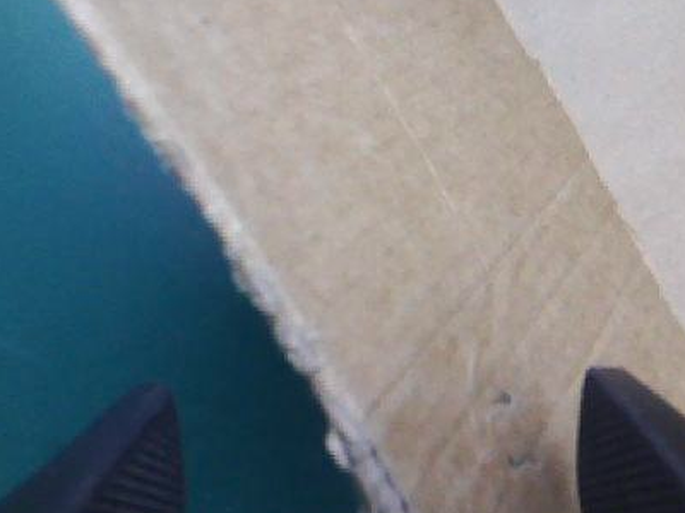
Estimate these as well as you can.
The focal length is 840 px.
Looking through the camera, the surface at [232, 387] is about 21 centimeters away.
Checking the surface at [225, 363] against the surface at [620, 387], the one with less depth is the surface at [620, 387].
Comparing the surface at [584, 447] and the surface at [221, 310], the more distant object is the surface at [221, 310].
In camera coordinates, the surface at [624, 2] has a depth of 19 centimeters.
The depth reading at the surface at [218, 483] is 21 centimeters.
